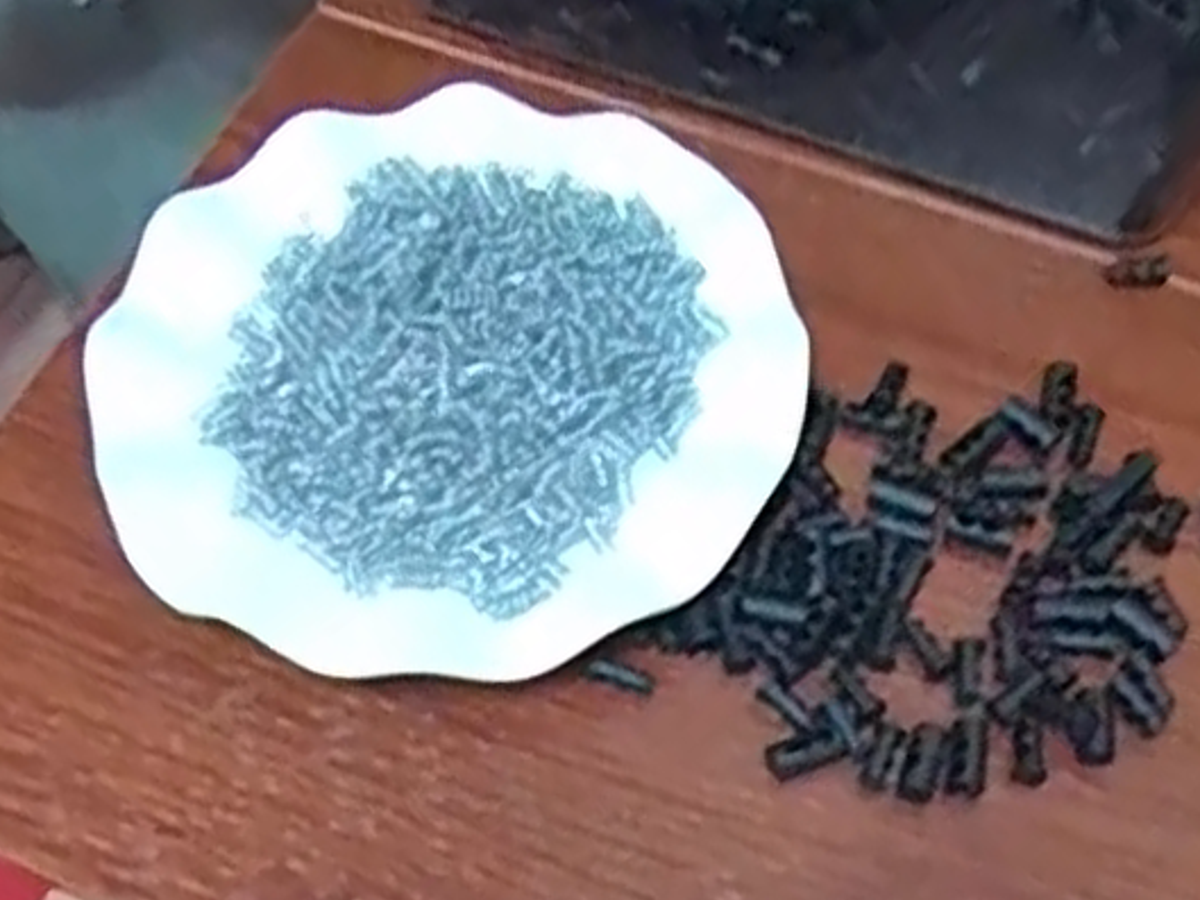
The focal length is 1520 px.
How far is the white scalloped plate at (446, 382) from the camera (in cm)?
41.7
